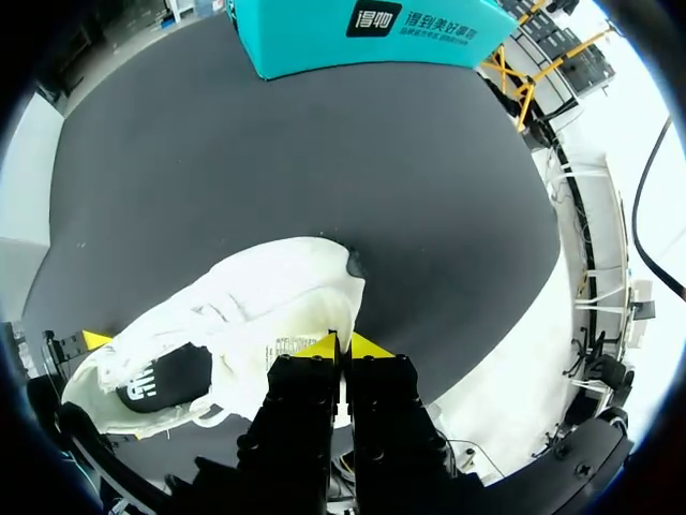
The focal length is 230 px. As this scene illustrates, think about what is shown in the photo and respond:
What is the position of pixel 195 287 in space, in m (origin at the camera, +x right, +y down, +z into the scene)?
(-0.109, 0.025, 0.139)

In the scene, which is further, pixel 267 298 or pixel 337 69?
pixel 337 69

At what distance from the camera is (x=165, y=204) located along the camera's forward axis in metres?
0.17

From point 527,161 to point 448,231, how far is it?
0.842ft

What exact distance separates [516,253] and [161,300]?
16.43 inches

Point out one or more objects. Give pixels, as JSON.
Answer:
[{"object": "tongue", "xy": [280, 341]}]

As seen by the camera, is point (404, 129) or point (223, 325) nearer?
point (223, 325)

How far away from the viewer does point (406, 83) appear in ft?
0.76

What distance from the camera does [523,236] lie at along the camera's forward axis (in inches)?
9.94

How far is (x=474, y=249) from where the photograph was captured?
0.746ft

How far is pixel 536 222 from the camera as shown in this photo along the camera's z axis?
0.868 ft

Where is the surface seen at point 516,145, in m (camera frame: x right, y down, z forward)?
(0.292, -0.183, 0.271)

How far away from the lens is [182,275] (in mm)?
165

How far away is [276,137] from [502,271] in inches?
11.85

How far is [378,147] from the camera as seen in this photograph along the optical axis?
21.2cm

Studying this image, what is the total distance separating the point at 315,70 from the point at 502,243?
31.6 centimetres

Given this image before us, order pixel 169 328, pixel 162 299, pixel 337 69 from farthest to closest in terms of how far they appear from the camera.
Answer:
pixel 337 69
pixel 162 299
pixel 169 328

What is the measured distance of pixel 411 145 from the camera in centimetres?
22.1
